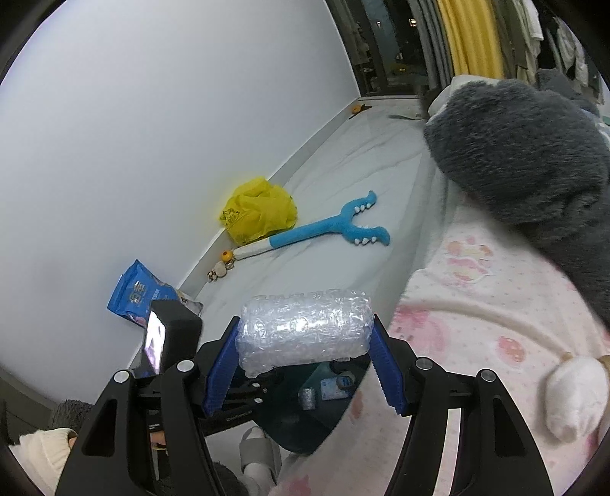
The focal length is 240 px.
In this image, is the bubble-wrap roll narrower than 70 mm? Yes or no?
Yes
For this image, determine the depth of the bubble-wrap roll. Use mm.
100 mm
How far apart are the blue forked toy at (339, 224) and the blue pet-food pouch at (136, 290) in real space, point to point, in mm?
785 mm
